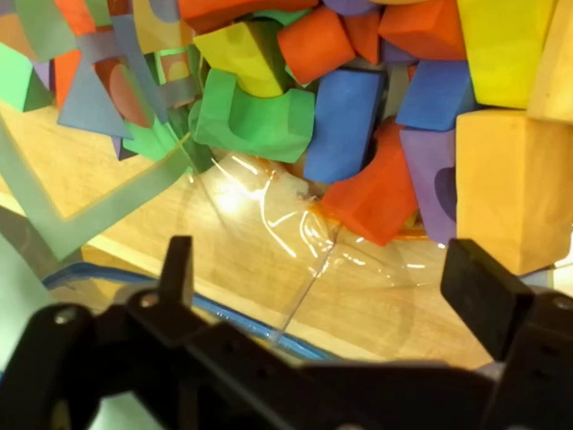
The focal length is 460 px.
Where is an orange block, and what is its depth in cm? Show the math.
Location: (420, 25)
Edges: (386, 39), (460, 25)
Size in pixels = sqrt((460 - 386)^2 + (39 - 25)^2) = 75 px
Actual size ≈ 3.7 cm
Distance = focal length * actual size / size in pixels = 460 * 3.7 / 75 = 22.7 cm
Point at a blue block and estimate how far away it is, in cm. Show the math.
Location: (439, 99)
Edges: (436, 130), (438, 60)
Size in pixels = sqrt((438 - 436)^2 + (130 - 60)^2) = 70 px
Actual size ≈ 3.9 cm
Distance = focal length * actual size / size in pixels = 460 * 3.9 / 70 = 25.6 cm
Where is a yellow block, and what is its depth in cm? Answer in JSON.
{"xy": [514, 149], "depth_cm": 21.1}
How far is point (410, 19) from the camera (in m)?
0.23
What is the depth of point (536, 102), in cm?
19.4
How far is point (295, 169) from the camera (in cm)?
34.9
